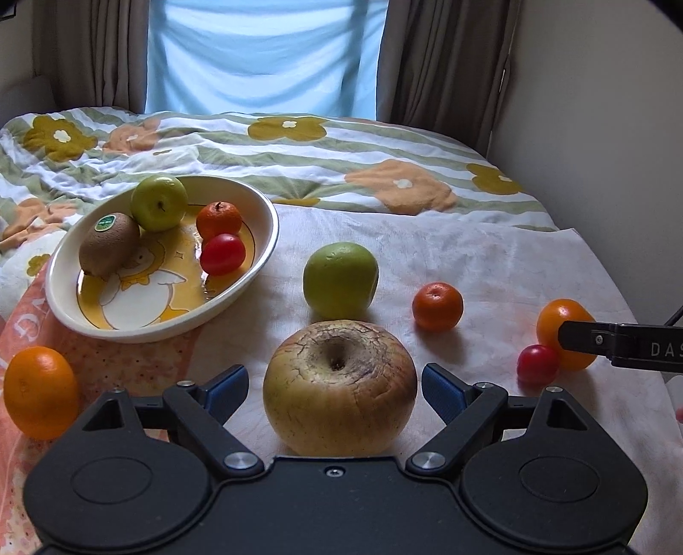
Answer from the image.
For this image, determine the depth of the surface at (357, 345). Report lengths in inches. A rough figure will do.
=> 5 inches.
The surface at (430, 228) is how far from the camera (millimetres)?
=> 318 millimetres.
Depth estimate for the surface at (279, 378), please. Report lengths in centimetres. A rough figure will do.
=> 12 centimetres.
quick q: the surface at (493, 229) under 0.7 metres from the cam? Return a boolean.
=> True
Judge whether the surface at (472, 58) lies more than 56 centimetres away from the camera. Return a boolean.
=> True
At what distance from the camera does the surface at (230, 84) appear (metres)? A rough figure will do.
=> 1.19 metres.
